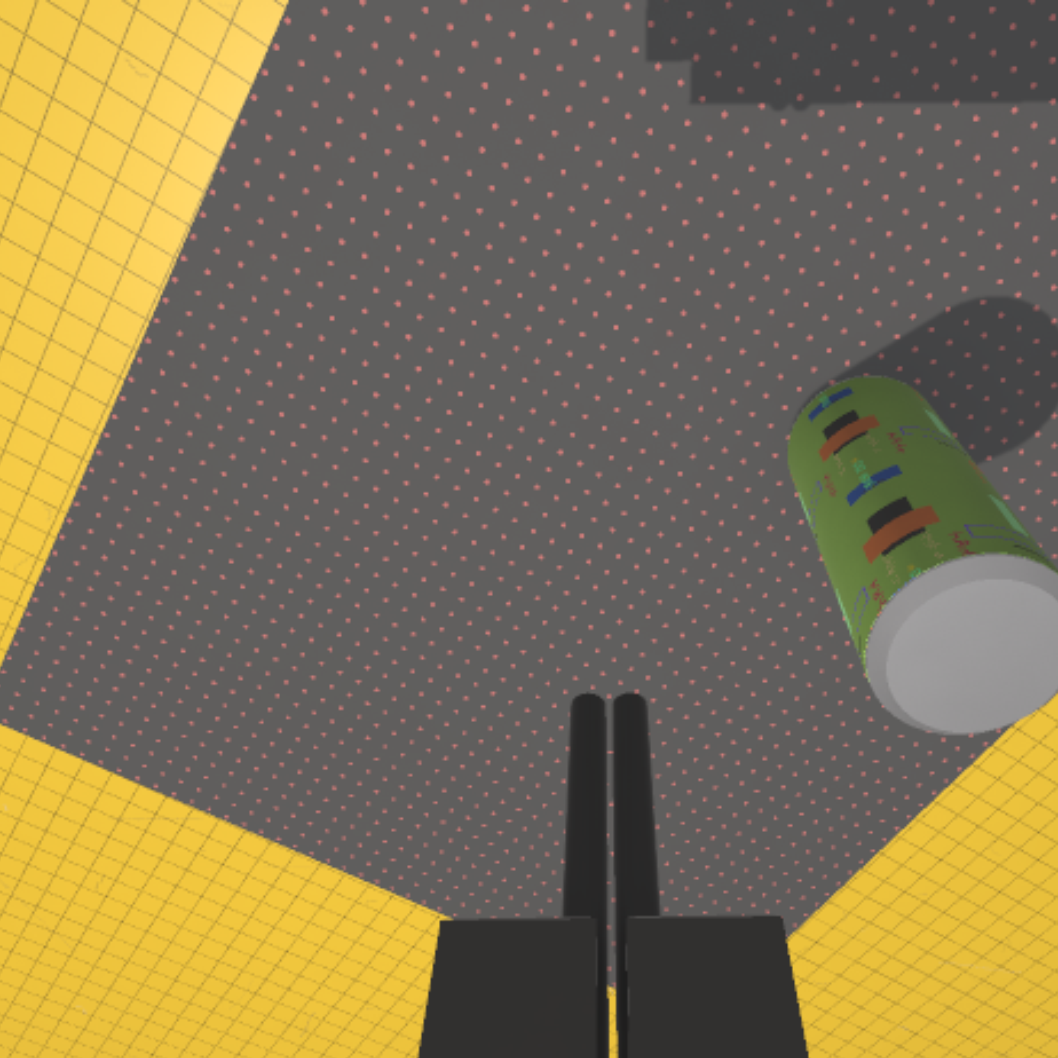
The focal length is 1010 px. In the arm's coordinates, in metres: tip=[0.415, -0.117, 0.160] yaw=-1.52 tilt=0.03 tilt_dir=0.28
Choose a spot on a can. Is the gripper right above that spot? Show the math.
Can: pixel (930, 564)
Spot straight below the gripper: (609, 282)
Error right in the image ~ 0.075 m
Error up in the image ~ -0.036 m
Image right, in the arm's axes = (cos(yaw), sin(yaw)) = (cos(-1.52), sin(-1.52)) = (0.051, -0.999)
Image up, in the arm's axes = (-sin(yaw), cos(yaw)) = (0.999, 0.051)
Move = error right * image right + error up * image up = 0.075 * (0.051, -0.999) + (-0.036) * (0.999, 0.051) = (-0.032, -0.077) m
Target = tip + move = (0.415, -0.117) + (-0.032, -0.077) = (0.383, -0.194) m
Length of the move = sqrt((-0.032)**2 + (-0.077)**2) = 0.083 m
Lined up (within 0.02 m)? 0.083 >= 0.02, so no
